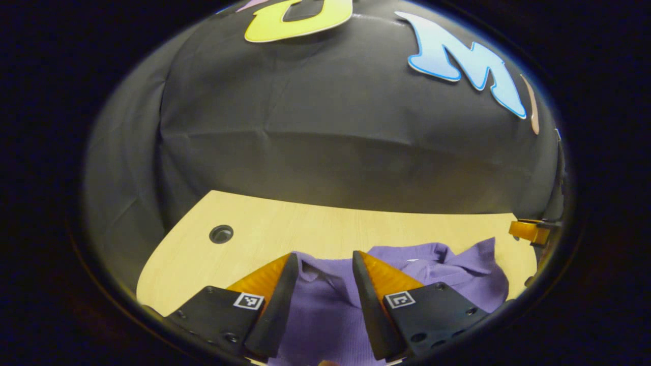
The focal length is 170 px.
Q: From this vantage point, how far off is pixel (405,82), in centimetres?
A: 21.9 cm
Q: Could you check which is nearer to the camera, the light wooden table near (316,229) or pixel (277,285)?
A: Pixel (277,285)
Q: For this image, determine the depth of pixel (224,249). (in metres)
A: 0.256 m
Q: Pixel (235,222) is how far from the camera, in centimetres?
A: 32.7 cm
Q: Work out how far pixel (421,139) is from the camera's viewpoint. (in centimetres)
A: 27.1 cm
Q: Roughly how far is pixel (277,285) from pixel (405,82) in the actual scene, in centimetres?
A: 37.6 cm
